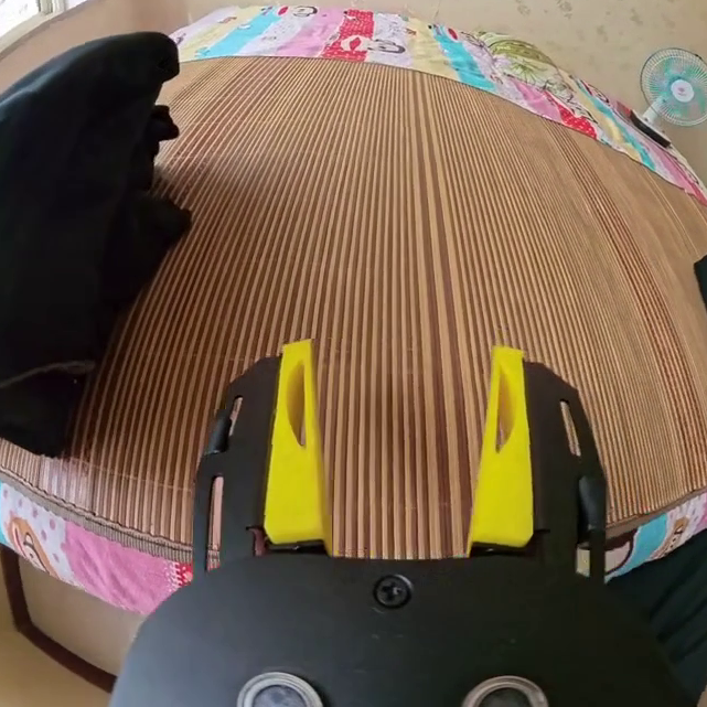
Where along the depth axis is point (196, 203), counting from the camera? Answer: 35 centimeters
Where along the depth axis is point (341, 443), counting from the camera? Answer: 26 centimeters
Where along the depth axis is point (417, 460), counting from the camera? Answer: 26 centimeters
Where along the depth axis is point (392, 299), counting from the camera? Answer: 32 centimeters
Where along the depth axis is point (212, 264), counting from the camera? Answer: 32 centimeters
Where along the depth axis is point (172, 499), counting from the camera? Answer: 23 centimeters
